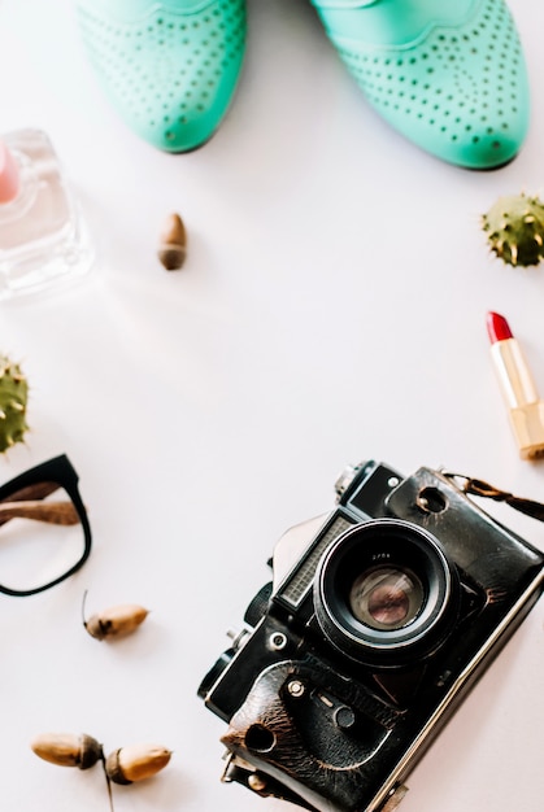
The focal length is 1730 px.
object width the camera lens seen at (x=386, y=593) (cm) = 5.8
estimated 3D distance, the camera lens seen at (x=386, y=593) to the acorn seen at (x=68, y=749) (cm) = 17.0
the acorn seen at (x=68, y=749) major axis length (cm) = 3.3
